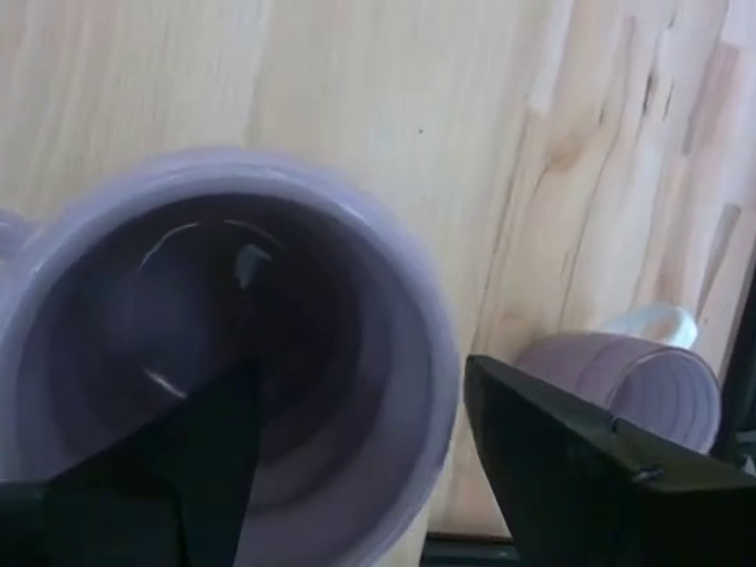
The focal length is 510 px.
<question>In photo terms, if a rope tied to the mug at pixel (x=640, y=377) is pulled leftwards, does the mug at pixel (x=640, y=377) move toward the centre or away from the centre?</question>
<answer>Toward the centre</answer>
<question>To slide the handle at pixel (x=662, y=314) away from the centre of the photo, which side of it should I push, right or left?</question>
<answer>Left</answer>
<question>From which side should air be blown at the handle at pixel (x=662, y=314) to move it toward the photo's middle, left or right?</question>
<answer>Right</answer>
